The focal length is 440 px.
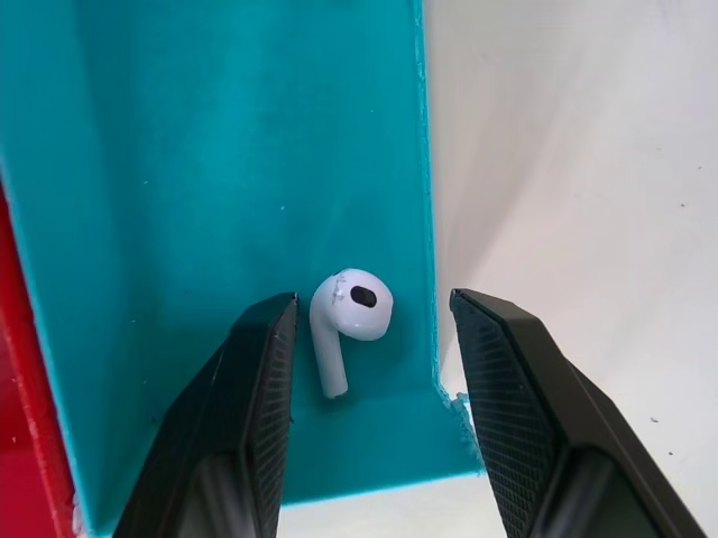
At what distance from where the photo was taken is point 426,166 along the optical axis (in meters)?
0.109

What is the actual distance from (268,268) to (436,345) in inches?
1.90

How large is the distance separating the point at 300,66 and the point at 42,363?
0.077 meters

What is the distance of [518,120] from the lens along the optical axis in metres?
0.117

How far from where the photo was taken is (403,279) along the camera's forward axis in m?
0.111

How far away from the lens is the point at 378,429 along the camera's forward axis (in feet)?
0.337

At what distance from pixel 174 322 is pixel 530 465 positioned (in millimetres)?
75

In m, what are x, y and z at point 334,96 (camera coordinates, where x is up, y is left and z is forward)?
(0.039, 0.004, 0.101)

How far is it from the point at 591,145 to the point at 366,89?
0.067 m

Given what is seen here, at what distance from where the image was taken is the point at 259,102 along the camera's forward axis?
0.326 feet

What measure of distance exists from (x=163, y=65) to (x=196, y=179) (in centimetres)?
2.5

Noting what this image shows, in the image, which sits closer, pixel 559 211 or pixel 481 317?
pixel 481 317

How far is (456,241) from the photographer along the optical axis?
0.118 metres

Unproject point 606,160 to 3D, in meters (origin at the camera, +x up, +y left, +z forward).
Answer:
(0.030, -0.072, 0.123)

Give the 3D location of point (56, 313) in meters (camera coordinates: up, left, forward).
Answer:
(-0.008, 0.048, 0.071)

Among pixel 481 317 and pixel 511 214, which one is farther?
pixel 511 214

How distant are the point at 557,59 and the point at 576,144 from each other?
23 mm

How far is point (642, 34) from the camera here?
117mm

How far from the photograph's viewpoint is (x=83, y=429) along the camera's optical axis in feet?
0.243

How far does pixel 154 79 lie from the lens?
0.311 ft
